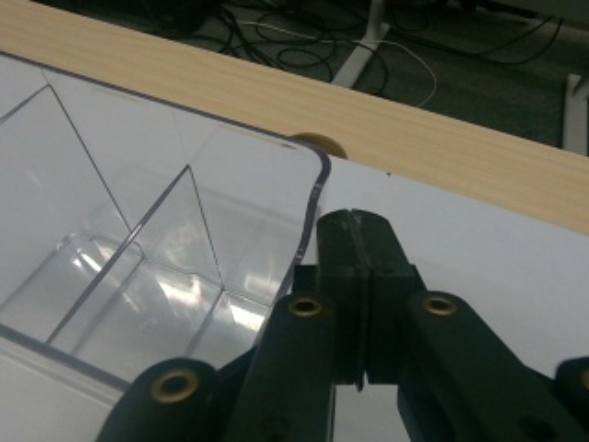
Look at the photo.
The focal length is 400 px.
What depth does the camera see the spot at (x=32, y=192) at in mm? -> 218 mm
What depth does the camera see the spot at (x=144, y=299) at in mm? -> 180 mm
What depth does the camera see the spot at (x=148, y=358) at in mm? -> 165 mm
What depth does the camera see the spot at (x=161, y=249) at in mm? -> 196 mm
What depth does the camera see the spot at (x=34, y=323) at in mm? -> 173 mm
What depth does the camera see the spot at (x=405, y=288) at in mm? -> 76 mm
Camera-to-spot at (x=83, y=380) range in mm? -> 159 mm
